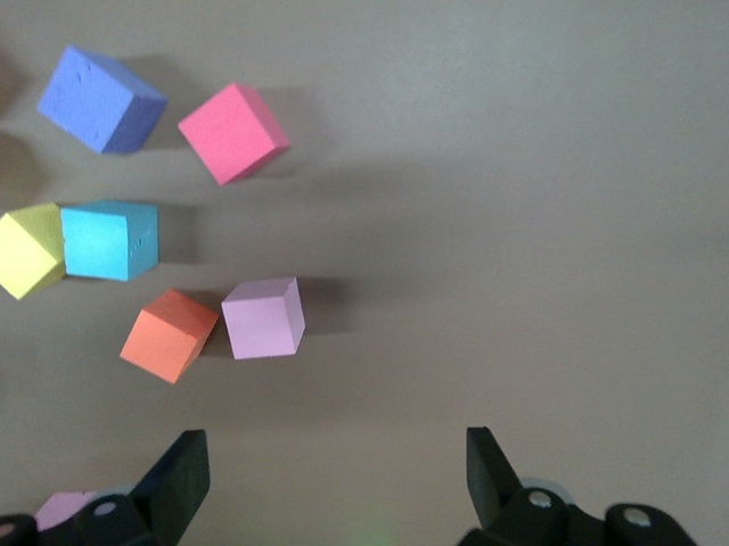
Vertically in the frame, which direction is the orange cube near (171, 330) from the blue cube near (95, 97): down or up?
down
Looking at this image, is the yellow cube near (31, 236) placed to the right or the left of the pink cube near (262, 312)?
left
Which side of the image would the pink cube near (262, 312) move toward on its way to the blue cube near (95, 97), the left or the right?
left
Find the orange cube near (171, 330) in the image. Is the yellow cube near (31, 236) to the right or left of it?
left
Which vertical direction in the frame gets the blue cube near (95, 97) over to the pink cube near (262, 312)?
down
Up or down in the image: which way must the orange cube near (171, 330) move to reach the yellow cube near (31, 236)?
up
